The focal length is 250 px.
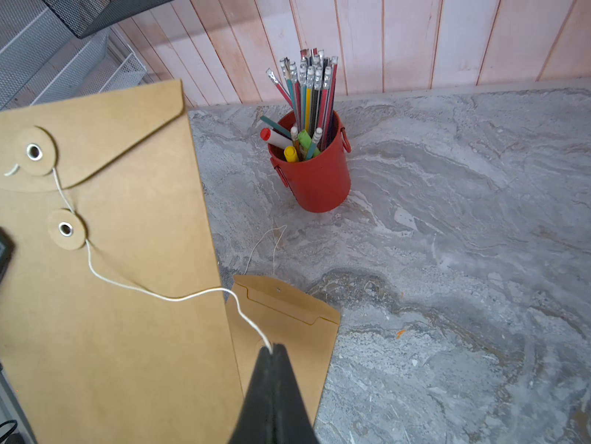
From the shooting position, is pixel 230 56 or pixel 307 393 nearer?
pixel 307 393

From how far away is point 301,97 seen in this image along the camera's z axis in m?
0.289

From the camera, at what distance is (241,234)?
0.434m

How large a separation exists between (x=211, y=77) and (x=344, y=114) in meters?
0.364

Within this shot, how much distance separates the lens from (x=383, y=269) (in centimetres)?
33.3

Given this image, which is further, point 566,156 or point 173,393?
point 566,156

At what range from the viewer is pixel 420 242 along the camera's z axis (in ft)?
1.096

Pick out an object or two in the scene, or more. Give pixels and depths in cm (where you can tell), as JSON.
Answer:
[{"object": "red pencil cup", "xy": [313, 180], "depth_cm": 33.2}, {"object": "white string", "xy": [163, 298]}]

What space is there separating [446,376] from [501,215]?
0.611 feet

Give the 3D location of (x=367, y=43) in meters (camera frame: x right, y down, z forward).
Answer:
(0.123, -0.289, 0.438)

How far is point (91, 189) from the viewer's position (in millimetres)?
129

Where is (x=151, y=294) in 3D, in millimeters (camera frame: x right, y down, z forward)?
(-89, 42, 146)

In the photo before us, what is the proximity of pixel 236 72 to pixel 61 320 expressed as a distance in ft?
1.884

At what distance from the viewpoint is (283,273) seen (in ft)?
1.230

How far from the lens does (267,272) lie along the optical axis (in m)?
0.385

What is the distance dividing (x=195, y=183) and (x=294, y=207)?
0.971 feet

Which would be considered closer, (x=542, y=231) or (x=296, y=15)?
(x=542, y=231)

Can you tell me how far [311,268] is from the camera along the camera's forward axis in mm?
365
